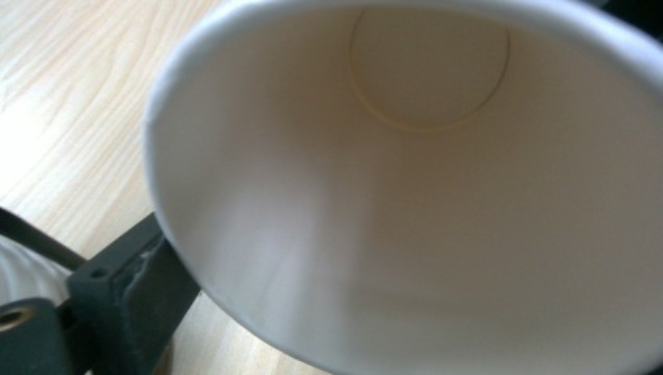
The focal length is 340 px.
What's the camera's distance to the point at (108, 286) in cm?
Its depth is about 5.0 centimeters.

What's the camera's distance to the point at (96, 189) in cm?
Its depth is about 23.0 centimeters.

What's the camera's distance to the point at (89, 180) in cm?
Its depth is about 23.2 centimeters.

What's the camera's distance to the point at (35, 17) in cm?
Its depth is about 29.7 centimeters.

What's the camera's distance to the point at (24, 236) in cm?
Its depth is about 10.7 centimeters.

What's the camera's distance to the point at (100, 164) in cm?
Its depth is about 23.9 centimeters.

Find the depth of the point at (64, 238). [cm]
21.1 centimeters, roughly.

how far between the point at (35, 17) and the point at (96, 189)
[cm]
It comes to 19.4 centimeters.

